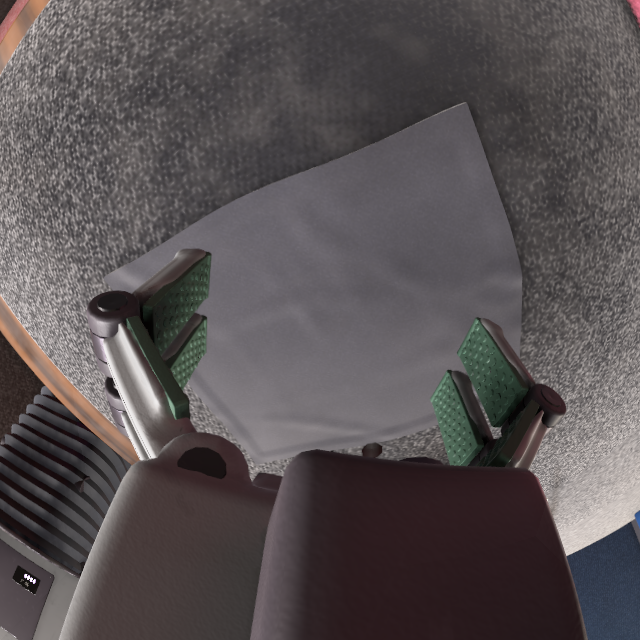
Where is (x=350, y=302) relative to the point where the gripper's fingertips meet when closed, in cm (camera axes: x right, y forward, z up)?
(1.5, 9.4, 1.9)

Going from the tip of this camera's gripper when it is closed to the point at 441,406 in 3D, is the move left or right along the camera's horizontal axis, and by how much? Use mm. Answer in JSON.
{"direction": "right", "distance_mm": 50}

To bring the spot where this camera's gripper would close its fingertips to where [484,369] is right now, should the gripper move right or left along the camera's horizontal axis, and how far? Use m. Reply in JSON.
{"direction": "right", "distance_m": 0.058}

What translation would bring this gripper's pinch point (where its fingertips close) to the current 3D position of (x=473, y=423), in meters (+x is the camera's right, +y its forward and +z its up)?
(0.055, -0.022, -0.035)

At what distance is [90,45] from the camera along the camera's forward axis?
0.426ft

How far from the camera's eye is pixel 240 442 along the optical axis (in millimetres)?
324

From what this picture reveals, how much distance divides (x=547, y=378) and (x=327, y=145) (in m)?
0.296

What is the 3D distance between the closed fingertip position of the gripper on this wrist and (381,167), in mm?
114

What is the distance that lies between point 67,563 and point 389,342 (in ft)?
2.248

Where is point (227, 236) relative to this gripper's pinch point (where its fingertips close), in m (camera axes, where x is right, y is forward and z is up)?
(-0.070, 0.073, 0.064)

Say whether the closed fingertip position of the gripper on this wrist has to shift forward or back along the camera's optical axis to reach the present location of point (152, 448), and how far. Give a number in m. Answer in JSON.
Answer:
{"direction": "back", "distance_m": 0.084}

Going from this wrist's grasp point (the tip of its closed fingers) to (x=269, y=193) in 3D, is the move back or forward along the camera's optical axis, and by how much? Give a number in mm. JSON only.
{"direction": "forward", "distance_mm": 55}

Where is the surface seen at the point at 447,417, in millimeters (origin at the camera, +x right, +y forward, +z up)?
(57, 130, -43)

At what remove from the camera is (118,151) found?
0.178 m

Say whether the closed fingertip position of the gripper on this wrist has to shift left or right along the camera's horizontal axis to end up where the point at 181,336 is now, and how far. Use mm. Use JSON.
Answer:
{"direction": "left", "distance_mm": 61}

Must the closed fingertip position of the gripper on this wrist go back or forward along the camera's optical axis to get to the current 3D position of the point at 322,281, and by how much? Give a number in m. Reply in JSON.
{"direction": "forward", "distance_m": 0.087}

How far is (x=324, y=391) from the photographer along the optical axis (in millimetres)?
278

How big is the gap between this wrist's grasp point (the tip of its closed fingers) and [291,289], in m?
0.099

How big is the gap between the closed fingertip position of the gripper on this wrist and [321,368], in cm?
13.3

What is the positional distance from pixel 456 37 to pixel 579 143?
0.117 metres
